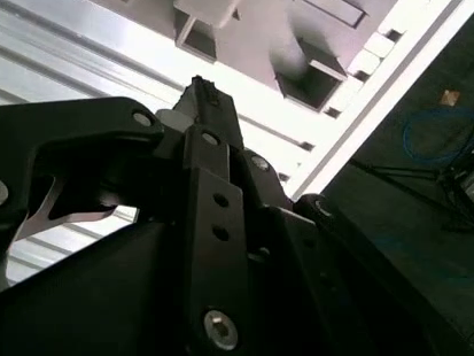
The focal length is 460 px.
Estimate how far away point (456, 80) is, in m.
1.238
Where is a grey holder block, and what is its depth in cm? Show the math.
Position in the image: (315, 87)
Edges: (296, 100), (327, 52)
Size in the image = √((327 − 296)² + (100 − 52)²) = 57 px
True size ≈ 4.3 cm
Distance = focal length × true size / size in the image = 460 × 4.3 / 57 = 34.7 cm
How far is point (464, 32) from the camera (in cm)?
116.6
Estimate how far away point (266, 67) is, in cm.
37.3
